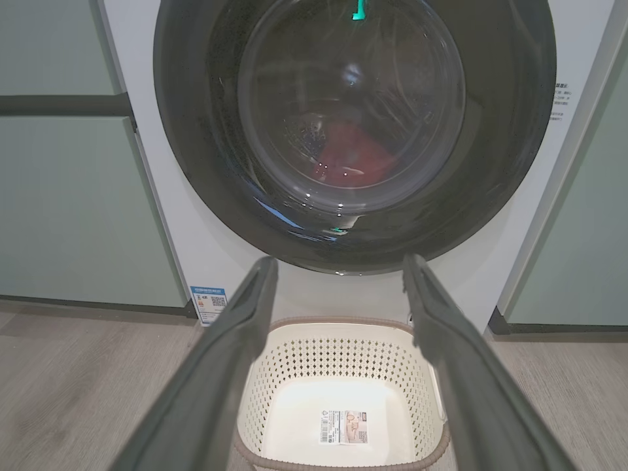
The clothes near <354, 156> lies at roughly 0.479m from the camera.
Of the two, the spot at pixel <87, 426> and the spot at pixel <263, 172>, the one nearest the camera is the spot at pixel <263, 172>.
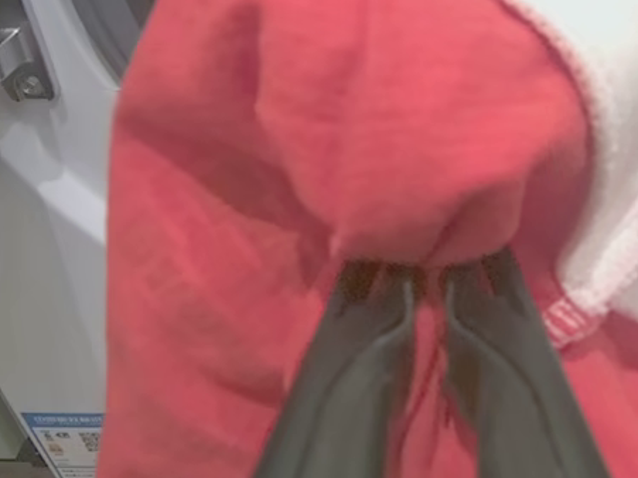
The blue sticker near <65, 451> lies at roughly 0.622m from the camera.
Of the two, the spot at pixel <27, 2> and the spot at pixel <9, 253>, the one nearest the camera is the spot at pixel <27, 2>.
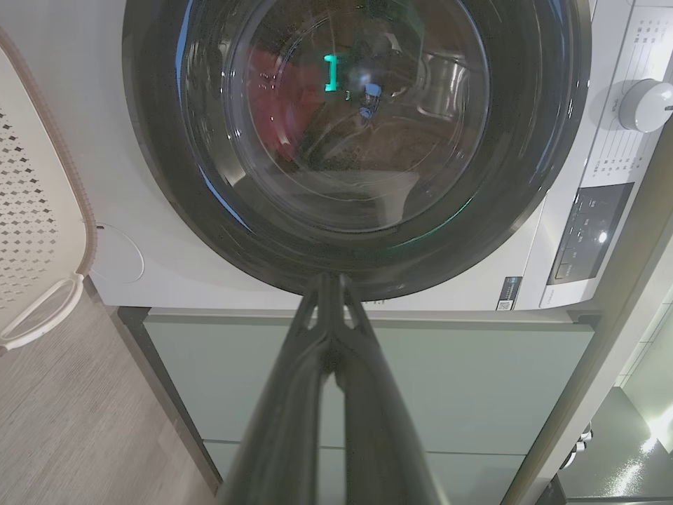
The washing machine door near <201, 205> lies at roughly 0.424m from the camera.
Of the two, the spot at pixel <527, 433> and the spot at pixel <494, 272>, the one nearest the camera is the spot at pixel <494, 272>.
